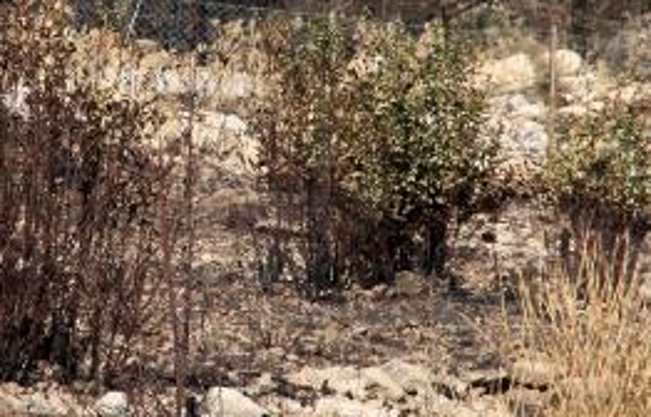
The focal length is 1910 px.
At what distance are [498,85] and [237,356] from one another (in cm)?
1035

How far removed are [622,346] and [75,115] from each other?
11.3 ft

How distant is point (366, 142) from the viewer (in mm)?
11438

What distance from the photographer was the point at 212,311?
10.1m

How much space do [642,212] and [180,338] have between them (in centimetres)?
601

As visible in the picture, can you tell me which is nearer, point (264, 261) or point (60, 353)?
point (60, 353)

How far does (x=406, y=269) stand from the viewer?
11.7 metres

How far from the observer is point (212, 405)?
740 cm

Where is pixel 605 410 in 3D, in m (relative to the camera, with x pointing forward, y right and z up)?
(5.75, 0.82, -0.60)

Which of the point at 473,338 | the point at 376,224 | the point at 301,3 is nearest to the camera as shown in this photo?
the point at 473,338

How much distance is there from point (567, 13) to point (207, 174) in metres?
11.6

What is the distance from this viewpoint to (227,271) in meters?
11.5

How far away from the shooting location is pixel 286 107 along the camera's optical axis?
12.0 metres

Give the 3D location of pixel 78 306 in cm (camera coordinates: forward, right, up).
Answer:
(810, -105, -42)

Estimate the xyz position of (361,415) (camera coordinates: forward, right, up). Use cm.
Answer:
(769, 14, -83)

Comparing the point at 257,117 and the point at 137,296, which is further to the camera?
the point at 257,117

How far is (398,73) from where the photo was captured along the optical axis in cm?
1152

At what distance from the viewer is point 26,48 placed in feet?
26.5

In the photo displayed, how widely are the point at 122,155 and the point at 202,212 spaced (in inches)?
183

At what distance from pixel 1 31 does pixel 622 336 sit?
11.0 ft

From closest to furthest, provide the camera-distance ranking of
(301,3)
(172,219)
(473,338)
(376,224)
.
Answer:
1. (172,219)
2. (473,338)
3. (376,224)
4. (301,3)

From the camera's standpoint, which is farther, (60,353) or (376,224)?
(376,224)

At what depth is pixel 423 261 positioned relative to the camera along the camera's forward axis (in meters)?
11.8
